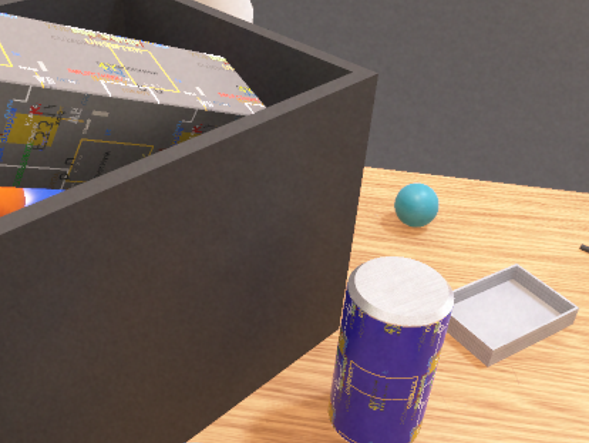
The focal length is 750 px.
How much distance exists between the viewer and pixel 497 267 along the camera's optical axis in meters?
0.695

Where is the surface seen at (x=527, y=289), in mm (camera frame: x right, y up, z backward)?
(205, -60, -665)

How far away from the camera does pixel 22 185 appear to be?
402mm

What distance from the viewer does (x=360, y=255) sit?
0.692 m

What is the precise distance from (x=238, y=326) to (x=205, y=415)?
0.069 m

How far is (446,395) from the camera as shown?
0.556 metres

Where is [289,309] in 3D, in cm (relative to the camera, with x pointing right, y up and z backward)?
(-0.3, -6.3, -53.0)

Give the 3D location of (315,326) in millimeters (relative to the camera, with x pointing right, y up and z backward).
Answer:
(16, -81, -572)

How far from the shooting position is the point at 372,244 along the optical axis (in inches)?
27.90

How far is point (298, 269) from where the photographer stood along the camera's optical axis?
0.515 metres

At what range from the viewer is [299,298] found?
1.751 feet

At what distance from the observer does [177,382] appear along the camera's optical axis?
46.1cm

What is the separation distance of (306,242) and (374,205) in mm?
270

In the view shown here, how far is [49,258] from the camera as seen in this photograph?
337 millimetres
